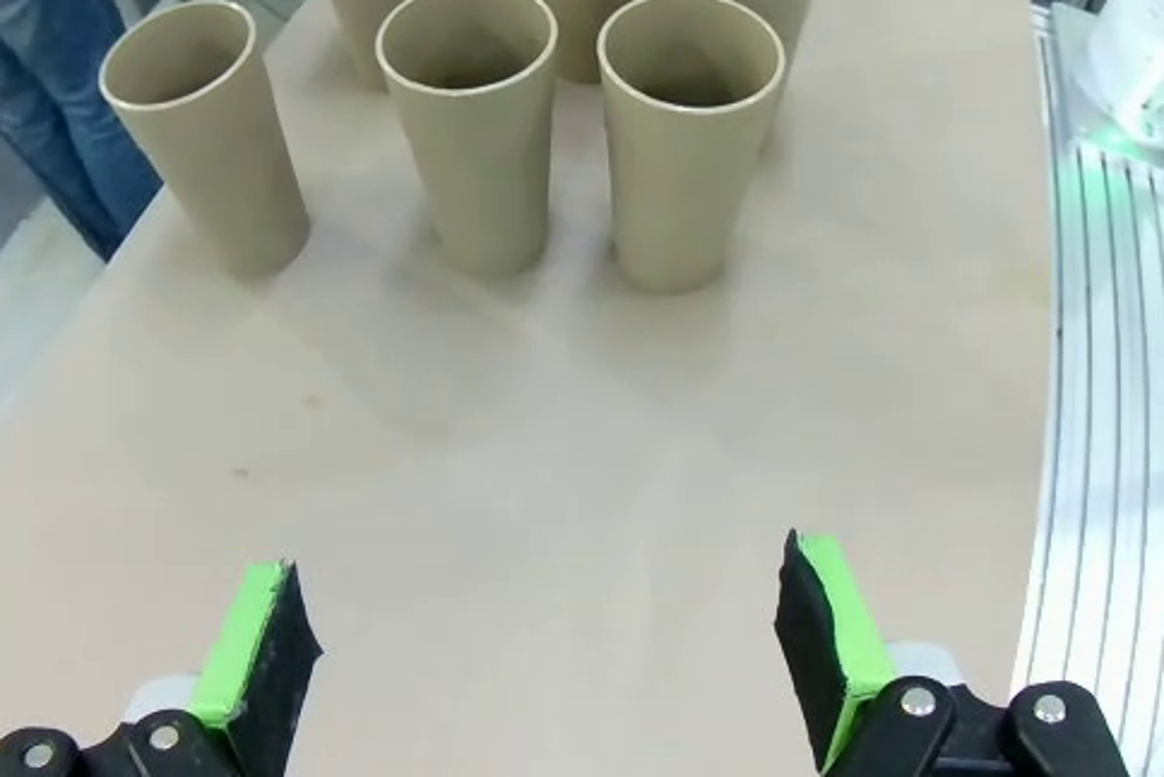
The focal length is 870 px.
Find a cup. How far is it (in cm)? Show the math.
Position in the image: (689, 61)
Edge pixels: (609, 148), (762, 136)
Apparent size = √((762 - 609)² + (148 - 136)²) = 153 px
True size ≈ 7.4 cm
Distance from the camera = focal length · true size / apparent size = 870 · 7.4 / 153 = 42.1 cm
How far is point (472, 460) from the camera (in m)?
0.455
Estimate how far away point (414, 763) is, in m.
0.371
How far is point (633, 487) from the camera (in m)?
0.436
